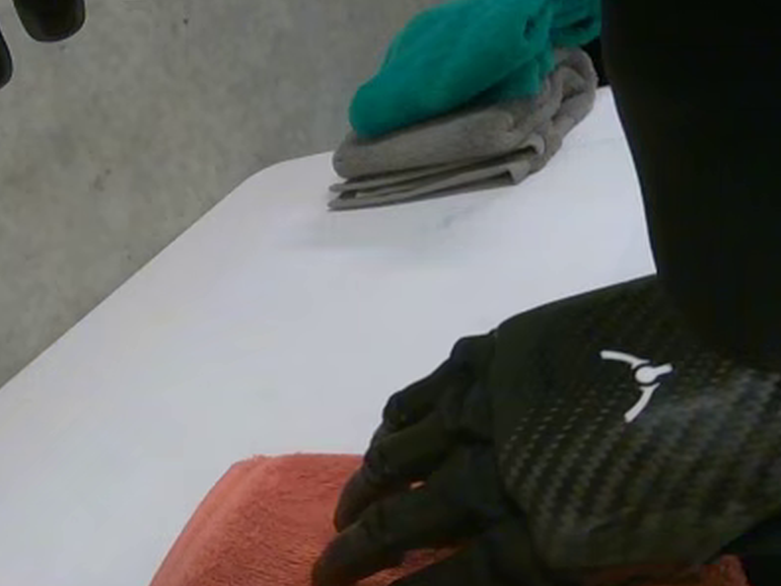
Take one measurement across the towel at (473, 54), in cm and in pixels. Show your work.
True span ≈ 8.9 cm
Edges: (455, 1), (489, 100)
Span in pixels = √((489 − 455)² + (100 − 1)²) = 105 px
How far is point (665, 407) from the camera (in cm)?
19.1
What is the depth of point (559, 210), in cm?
55.2
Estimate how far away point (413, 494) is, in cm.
24.7
